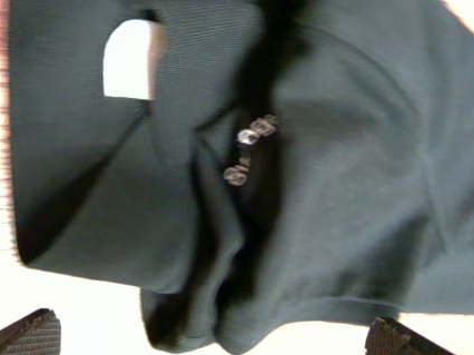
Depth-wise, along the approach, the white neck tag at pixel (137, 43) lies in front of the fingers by 4 in.
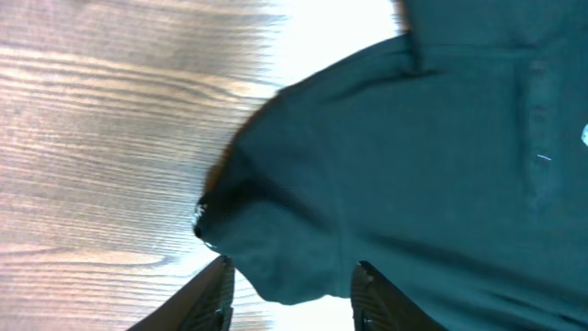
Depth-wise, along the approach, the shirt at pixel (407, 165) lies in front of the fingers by 6 in.
